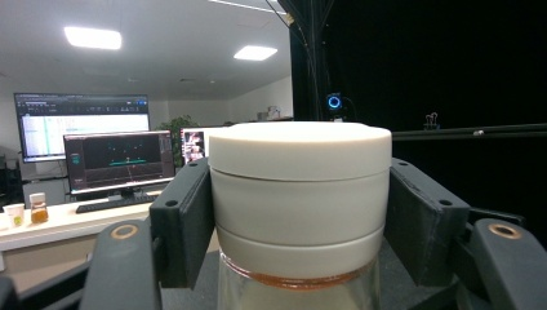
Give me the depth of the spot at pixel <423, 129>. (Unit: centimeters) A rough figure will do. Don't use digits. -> ninety-six centimetres
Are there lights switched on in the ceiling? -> Yes, they are on.
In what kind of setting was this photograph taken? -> It was taken indoors, in a room resembling an office or laboratory.
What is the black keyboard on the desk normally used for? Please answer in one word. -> Typing
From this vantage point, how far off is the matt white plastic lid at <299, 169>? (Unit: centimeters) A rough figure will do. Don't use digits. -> seven centimetres
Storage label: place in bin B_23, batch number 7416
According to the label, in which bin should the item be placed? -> The item should be placed in bin B_23.
